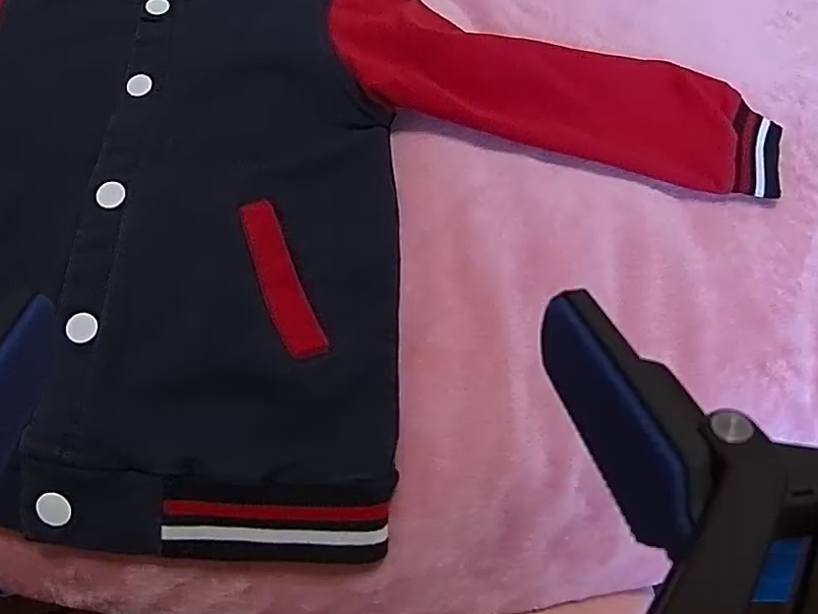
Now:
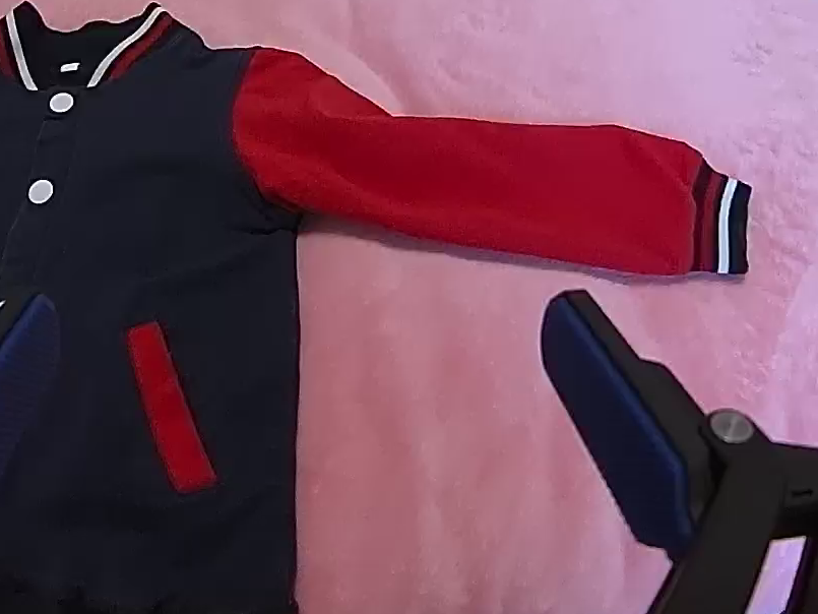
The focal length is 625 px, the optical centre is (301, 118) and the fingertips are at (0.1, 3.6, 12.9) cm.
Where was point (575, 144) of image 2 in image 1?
[632, 74]
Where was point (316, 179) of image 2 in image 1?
[412, 82]
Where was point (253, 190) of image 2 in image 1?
[354, 88]
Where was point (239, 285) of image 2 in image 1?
[342, 173]
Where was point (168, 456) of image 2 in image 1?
[282, 326]
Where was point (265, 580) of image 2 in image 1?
[374, 445]
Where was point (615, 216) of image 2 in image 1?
[667, 138]
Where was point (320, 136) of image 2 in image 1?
[413, 46]
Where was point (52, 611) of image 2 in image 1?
[155, 489]
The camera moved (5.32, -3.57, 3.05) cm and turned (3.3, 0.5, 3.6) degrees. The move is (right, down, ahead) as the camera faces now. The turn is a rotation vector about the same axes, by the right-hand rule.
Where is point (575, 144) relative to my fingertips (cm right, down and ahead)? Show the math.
In image 1: (632, 74)
Lens distortion: too large to triangulate
Depth by eye ≈ 34.3 cm
Right of the camera ≈ 16.1 cm
Down from the camera ≈ 1.6 cm
From the fingertips = (right, down, depth) - fingertips = (16.1, 1.6, 34.3) - (0.1, 3.6, 12.9) = (16.0, -2.0, 21.4) cm
Between the fingers? no
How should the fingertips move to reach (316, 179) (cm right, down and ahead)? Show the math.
In image 1: (412, 82)
Lens distortion: small
Without the rotation = (412, 82) rotated by (-3.3, -0.5, -3.6) degrees = (405, 111)
Parallax in x = 405 - 316 = 89 px
Pixels from centre = 405 - 301 = 104 px
Depth = (focal length × move right - pixels from centre × move ahead) / parallax = (625 × 5.32 - 104 × 3.05) / 89 = (3325 - 317.2) / 89 = 3007.8 / 89 = 33.8 cm
Right of the camera = (x - centre x) × depth / focal length = (316 - 301) × 33.8 / 625 = 0.8 cm
Down from the camera = (y - centre y) × depth / focal length = (179 - 118) × 33.8 / 625 = 3.3 cm
From the fingertips = (right, down, depth) - fingertips = (0.8, 3.3, 33.8) - (0.1, 3.6, 12.9) = (0.7, -0.3, 20.9) cm
Between the fingers? no
